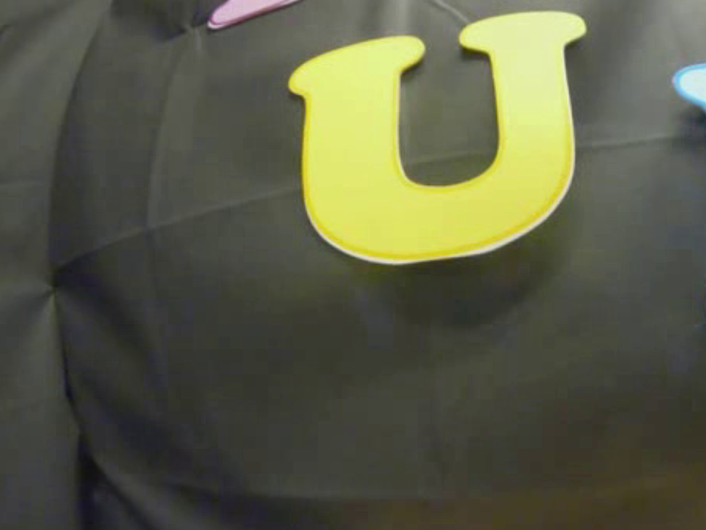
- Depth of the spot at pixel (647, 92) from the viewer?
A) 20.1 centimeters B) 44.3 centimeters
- B)
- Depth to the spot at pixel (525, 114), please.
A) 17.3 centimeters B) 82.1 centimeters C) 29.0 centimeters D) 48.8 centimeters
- D)
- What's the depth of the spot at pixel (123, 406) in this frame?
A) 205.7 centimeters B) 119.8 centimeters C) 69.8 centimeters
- C)
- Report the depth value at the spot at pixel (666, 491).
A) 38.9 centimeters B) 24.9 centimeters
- A)
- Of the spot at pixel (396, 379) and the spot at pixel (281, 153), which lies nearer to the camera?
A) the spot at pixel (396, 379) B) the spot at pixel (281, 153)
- A)
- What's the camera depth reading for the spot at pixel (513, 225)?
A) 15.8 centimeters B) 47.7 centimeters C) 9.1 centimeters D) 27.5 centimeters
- B)
